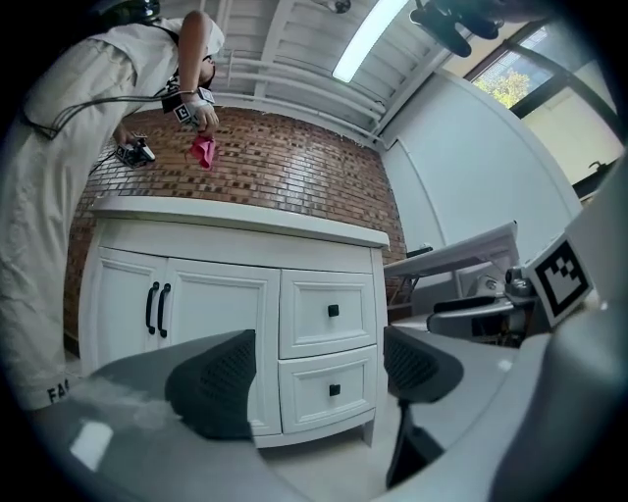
Prompt: Guess how far point (x=293, y=150) is from the lens. Tell me briefly.
Response: Close to 1130 mm.

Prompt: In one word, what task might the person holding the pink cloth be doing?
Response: Cleaning

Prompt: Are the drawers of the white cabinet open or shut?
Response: Both drawers are shut.

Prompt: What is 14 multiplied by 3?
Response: It is 42

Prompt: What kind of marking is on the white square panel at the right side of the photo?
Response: It has a black and white blocky pattern, like a printed square code.

